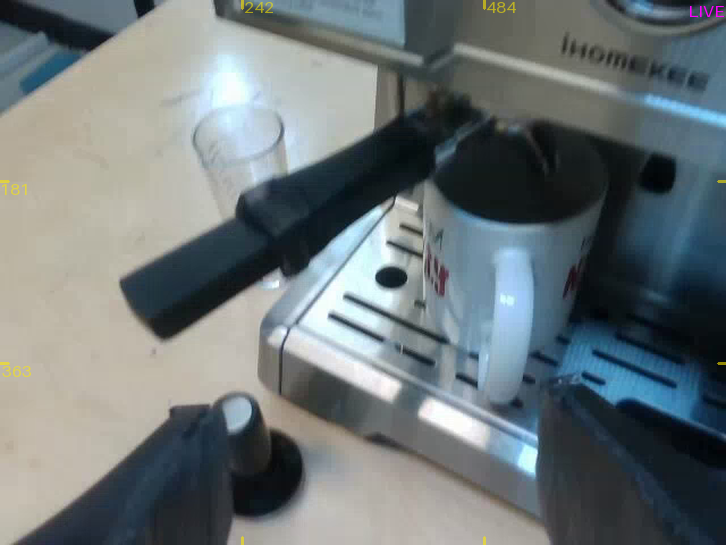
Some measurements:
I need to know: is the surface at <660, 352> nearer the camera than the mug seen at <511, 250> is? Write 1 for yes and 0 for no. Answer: 0
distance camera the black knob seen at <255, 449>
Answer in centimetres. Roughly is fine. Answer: The range from the camera to the black knob seen at <255, 449> is 34 cm.
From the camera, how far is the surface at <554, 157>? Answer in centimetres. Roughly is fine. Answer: The picture puts the surface at <554, 157> at a depth of 30 cm.
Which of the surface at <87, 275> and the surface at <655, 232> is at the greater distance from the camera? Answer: Of the surface at <87, 275> and the surface at <655, 232>, the one farther from the camera is the surface at <87, 275>.
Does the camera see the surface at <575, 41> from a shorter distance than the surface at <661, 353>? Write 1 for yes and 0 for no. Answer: 1
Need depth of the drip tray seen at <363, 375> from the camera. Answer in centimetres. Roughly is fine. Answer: The drip tray seen at <363, 375> lies at roughly 36 cm from the camera.
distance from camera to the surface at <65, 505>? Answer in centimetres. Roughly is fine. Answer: The estimated depth of the surface at <65, 505> from the camera is 38 cm.
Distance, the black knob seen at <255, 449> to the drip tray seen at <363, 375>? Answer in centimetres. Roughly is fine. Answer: The black knob seen at <255, 449> and the drip tray seen at <363, 375> sit about 6 cm from each other.
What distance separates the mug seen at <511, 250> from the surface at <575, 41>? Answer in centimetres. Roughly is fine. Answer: In the real scene, the mug seen at <511, 250> and the surface at <575, 41> are separated by 12 cm, point to point.
